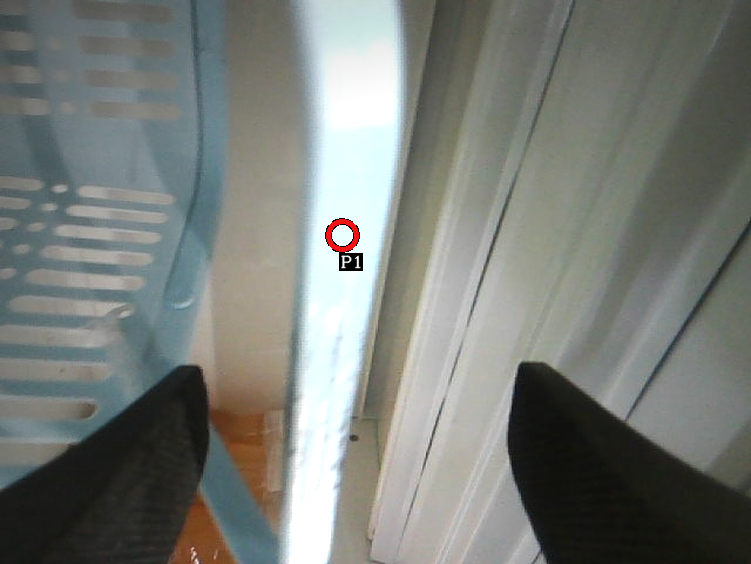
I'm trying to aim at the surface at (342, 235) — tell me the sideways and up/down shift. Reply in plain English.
The move is 0.003 meters left and 0.045 meters up.
